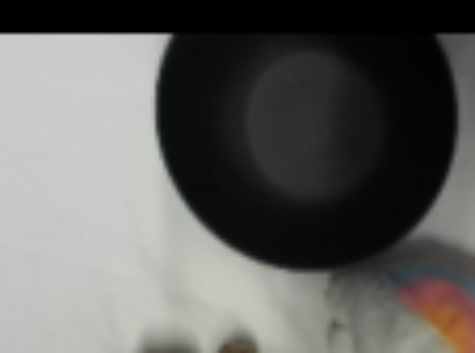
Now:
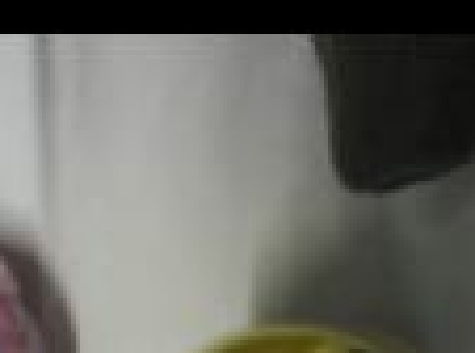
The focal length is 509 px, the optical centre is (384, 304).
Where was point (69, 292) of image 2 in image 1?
out of view
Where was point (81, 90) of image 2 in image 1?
out of view
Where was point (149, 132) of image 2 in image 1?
out of view
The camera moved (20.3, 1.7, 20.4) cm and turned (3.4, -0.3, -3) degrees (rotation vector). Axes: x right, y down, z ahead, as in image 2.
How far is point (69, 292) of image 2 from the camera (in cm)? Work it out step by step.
Match in image 1: out of view, so can't triangulate
Estimated depth ≈ 18.7 cm
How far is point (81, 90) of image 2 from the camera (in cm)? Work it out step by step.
Match in image 1: out of view, so can't triangulate
Estimated depth ≈ 17.0 cm
